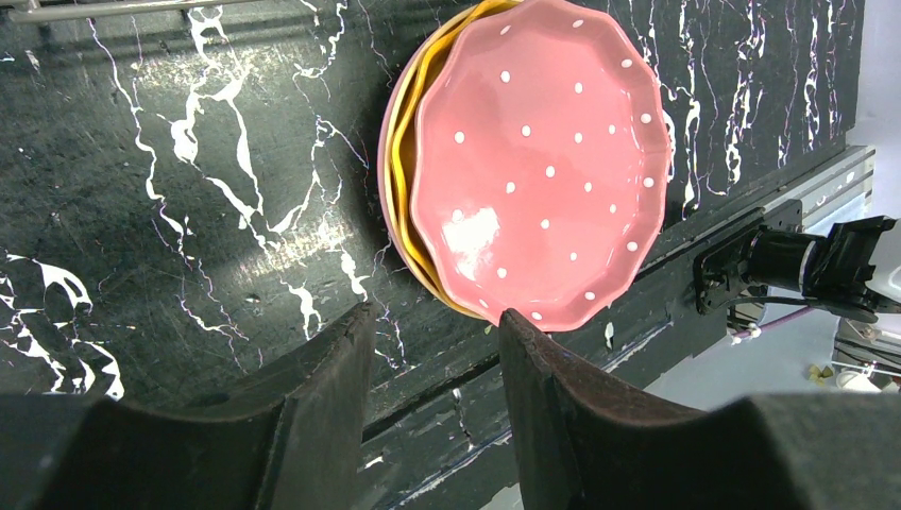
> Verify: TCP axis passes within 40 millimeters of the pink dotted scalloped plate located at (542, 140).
No
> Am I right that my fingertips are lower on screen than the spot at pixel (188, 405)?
No
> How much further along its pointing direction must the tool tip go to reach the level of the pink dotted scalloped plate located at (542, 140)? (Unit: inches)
About 6.0 inches
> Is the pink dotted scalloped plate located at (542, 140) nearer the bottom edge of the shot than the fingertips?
No
